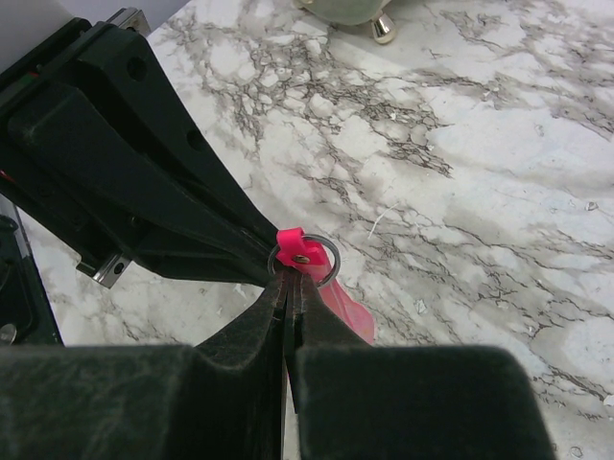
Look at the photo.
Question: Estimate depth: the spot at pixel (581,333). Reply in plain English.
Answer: Around 24.2 cm.

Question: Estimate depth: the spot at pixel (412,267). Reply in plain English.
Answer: Around 29.8 cm.

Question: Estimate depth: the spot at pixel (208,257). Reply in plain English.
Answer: Around 16.9 cm.

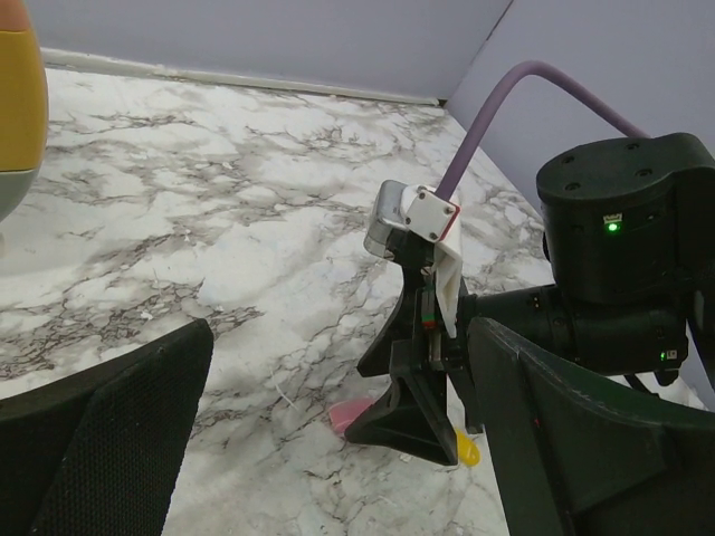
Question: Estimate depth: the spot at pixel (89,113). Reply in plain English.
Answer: Around 42.5 cm.

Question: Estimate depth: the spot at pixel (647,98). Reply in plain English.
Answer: Around 64.3 cm.

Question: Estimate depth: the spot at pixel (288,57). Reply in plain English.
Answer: Around 62.7 cm.

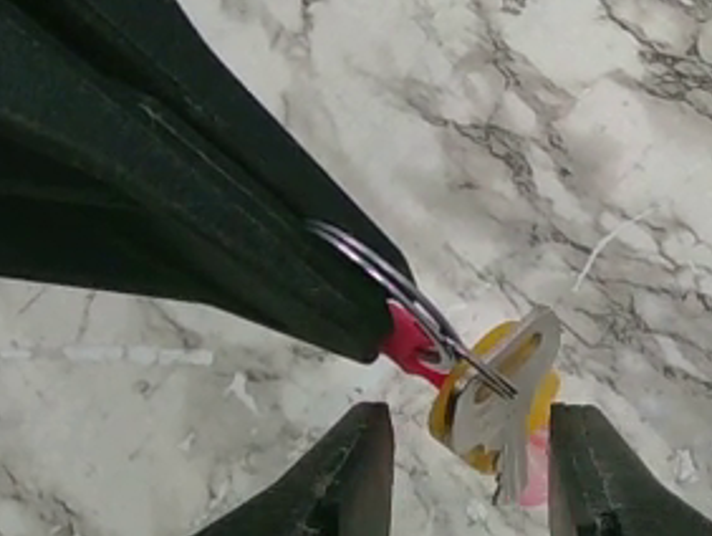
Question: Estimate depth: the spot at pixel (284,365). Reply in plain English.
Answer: Around 36.4 cm.

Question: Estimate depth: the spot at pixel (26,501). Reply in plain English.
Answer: Around 37.5 cm.

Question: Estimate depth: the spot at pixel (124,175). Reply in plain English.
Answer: Around 12.4 cm.

